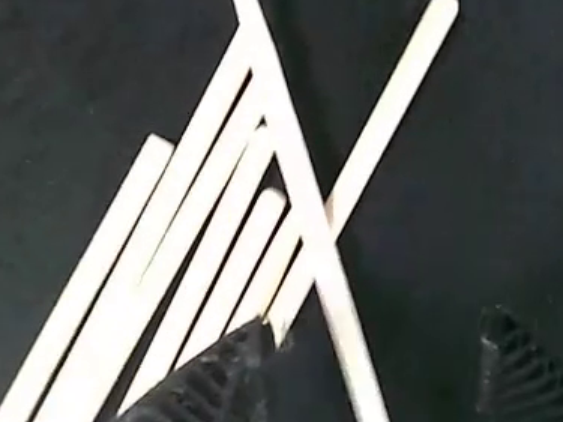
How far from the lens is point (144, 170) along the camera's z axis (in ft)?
0.48

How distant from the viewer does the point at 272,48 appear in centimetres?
14.6

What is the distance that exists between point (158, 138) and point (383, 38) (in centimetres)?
5.3

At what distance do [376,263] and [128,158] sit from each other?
0.06 metres

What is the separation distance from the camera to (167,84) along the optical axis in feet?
0.48

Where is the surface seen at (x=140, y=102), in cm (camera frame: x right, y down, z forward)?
(-2.9, -2.2, 14.6)

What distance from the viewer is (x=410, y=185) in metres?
0.15

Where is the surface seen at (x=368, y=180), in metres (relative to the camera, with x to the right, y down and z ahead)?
(0.020, -0.007, 0.152)

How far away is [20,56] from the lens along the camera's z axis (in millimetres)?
143

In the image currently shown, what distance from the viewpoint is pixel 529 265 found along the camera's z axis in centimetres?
15.8

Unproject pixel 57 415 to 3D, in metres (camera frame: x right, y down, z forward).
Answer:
(-0.049, 0.045, 0.152)

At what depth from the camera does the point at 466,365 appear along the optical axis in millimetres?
160

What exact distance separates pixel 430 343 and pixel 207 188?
63 mm

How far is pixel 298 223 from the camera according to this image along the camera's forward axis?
15.1 cm

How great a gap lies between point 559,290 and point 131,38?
11.3 centimetres

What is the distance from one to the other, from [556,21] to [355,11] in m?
0.05

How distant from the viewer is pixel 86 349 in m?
0.15

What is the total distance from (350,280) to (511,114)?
0.05 metres
